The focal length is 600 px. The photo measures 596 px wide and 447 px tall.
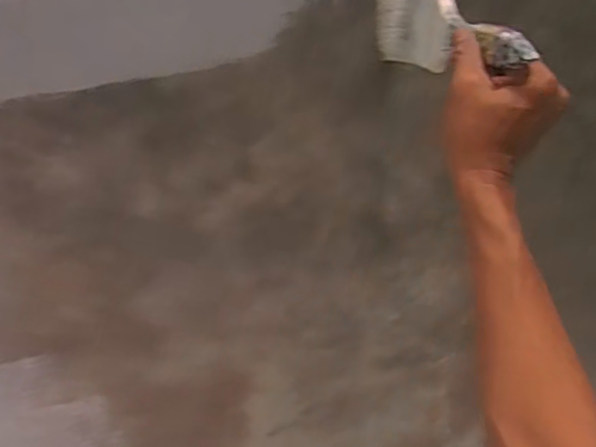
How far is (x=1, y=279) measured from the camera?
22.21 inches

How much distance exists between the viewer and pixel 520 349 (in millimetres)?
389

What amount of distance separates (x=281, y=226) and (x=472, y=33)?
294mm

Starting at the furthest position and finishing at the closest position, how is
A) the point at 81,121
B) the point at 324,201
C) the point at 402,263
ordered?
1. the point at 402,263
2. the point at 324,201
3. the point at 81,121

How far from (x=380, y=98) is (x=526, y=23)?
183 mm

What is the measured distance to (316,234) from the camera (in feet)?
2.22

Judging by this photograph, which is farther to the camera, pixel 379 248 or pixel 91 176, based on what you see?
pixel 379 248

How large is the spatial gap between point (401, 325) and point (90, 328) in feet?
1.29

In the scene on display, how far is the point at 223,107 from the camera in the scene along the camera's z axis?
55.8 cm

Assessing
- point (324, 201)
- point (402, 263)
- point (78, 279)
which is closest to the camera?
point (78, 279)

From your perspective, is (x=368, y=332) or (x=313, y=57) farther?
(x=368, y=332)

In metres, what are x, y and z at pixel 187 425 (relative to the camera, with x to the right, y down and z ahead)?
(-0.136, 0.248, 0.739)

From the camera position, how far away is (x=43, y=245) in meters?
0.56

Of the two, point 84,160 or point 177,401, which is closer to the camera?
point 84,160

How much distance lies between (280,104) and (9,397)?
1.372ft

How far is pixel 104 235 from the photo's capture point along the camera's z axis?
574 mm

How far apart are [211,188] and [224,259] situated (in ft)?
0.29

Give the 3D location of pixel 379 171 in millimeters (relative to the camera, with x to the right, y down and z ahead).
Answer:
(89, -56, 651)

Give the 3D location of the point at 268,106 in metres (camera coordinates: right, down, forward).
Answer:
(-0.028, -0.111, 0.572)

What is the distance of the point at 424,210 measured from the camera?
0.69 meters

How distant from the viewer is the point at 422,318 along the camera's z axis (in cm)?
79.2

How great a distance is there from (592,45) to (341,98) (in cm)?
32.0

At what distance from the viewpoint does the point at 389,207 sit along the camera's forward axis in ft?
2.23
